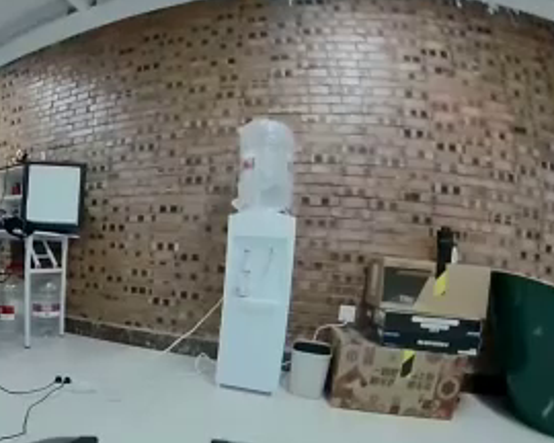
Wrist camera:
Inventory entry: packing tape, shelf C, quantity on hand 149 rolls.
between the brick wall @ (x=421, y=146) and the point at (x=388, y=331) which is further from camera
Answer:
The brick wall @ (x=421, y=146)
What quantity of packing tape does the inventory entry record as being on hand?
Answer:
The inventory entry records 149 rolls of packing tape on hand.
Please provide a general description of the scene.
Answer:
The photograph shows an indoor area with a pale floor and a patterned brick wall. A dispenser holding a large bottle stands against the wall, with a small bin and a stack of boxes to its right. A rack stands on the left, and a large dark green object is partly visible on the right.
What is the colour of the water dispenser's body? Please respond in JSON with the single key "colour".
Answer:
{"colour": "white"}
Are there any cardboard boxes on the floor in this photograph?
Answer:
Yes, there are cardboard boxes on the floor.
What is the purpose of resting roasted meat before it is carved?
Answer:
Resting roasted meat helps it to retain its juices when it is carved.
